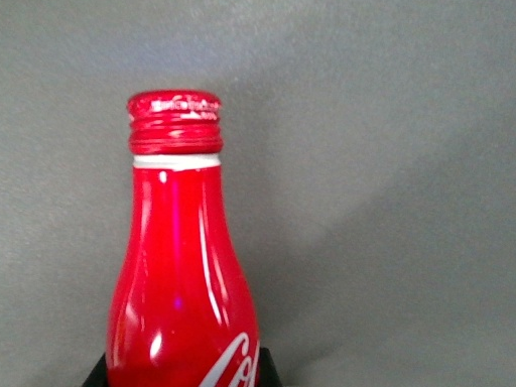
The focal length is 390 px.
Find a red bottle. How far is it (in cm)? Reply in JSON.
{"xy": [183, 331], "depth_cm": 11.1}
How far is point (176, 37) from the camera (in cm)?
13.9
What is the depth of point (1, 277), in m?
0.157
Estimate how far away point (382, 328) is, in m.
0.160
